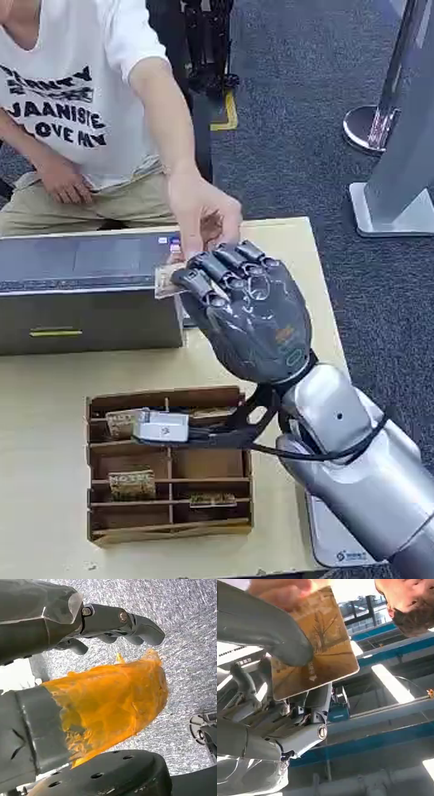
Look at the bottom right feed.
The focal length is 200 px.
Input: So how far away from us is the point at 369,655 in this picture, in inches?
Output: 171.4 in.
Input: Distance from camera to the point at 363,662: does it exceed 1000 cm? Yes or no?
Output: No.
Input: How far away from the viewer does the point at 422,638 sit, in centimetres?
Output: 415.8 cm.
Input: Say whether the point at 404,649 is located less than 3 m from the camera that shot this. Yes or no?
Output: No.
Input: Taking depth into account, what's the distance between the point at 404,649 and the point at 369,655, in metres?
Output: 0.708 m.
